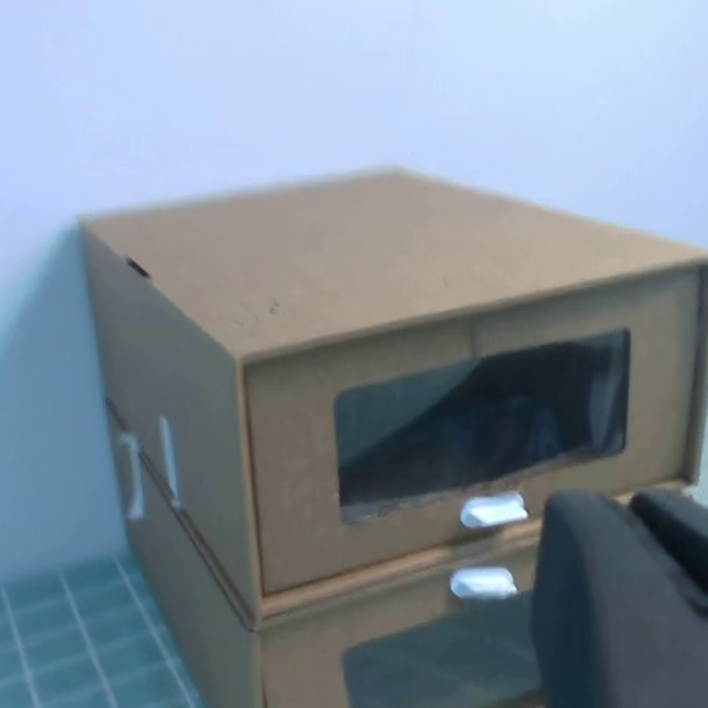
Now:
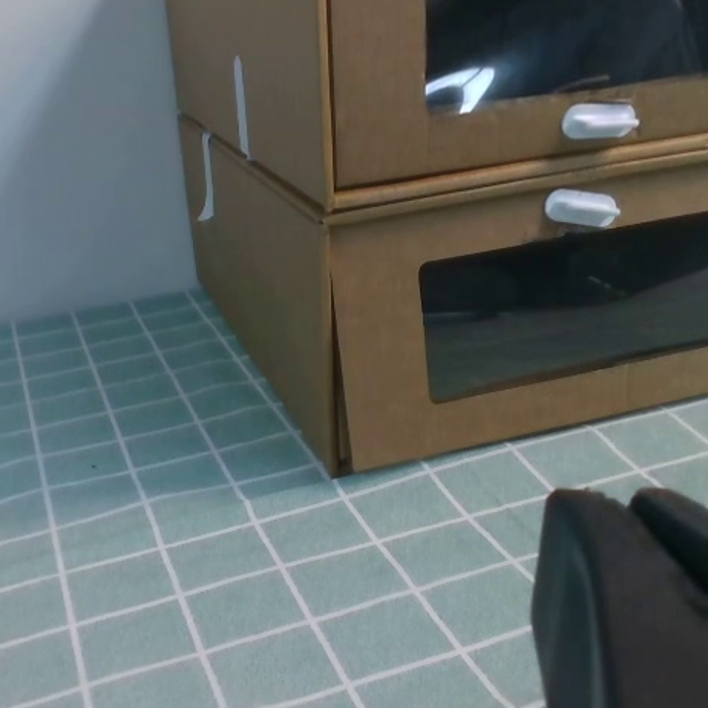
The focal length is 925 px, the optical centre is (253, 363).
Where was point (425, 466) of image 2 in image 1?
out of view
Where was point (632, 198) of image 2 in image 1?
[526, 567]
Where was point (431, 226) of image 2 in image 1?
[350, 616]
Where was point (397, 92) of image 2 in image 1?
[315, 512]
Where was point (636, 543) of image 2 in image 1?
on the gripper
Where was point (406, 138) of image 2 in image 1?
[324, 547]
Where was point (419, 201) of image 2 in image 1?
[338, 599]
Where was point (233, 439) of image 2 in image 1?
out of view
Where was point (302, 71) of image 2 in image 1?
[229, 486]
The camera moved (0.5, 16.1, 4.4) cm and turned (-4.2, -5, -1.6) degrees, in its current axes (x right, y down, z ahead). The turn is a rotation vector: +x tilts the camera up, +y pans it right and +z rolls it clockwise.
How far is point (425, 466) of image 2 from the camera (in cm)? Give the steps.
Same point in image 1: out of view, so can't triangulate
Estimated depth ≈ 47.6 cm
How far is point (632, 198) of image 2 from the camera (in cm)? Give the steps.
Same point in image 1: (526, 567)
Lens distortion: small
With the camera's turn undone = (526, 567) rotated by (4.2, 5, 1.6) degrees = (607, 511)
Parallax in y = 511 - 198 = 313 px
Pixels from centre = 511 - 363 = 148 px
Depth = (focal length × move down - pixels from centre × move ahead) / parallax = (925 × 16.1 - 148 × 4.4) / 313 = (14892.5 - 651.2) / 313 = 14241.3 / 313 = 45.5 cm
